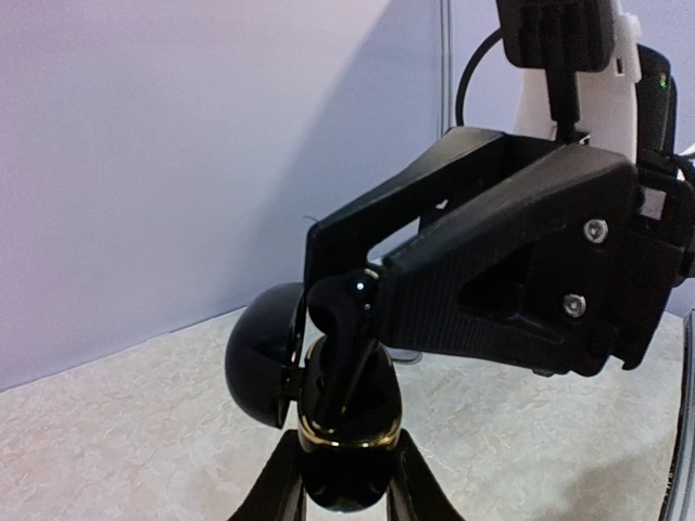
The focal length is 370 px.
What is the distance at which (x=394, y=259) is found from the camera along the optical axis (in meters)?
0.06

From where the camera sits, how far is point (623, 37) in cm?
8.4

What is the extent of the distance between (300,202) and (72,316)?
0.47 meters

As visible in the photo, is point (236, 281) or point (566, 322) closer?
point (566, 322)

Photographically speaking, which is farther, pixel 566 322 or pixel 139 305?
pixel 139 305

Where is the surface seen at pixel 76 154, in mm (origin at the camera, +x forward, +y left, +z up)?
(425, 389, 146)

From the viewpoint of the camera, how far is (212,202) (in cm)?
59.7

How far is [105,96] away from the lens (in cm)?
43.0

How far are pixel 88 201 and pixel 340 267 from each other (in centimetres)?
53.8

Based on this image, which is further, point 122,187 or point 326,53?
point 326,53

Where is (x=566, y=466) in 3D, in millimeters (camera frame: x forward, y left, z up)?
(308, -242, -230)

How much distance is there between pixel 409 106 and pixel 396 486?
917 millimetres

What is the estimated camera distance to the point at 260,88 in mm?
599

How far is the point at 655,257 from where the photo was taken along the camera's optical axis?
86 mm

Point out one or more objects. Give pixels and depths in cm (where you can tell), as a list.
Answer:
- rounded black lid (258, 353)
- small glossy black earbud (339, 309): 7.0 cm

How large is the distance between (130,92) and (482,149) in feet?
1.79

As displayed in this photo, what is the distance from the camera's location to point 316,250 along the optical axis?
0.08 meters

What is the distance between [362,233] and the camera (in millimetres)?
83
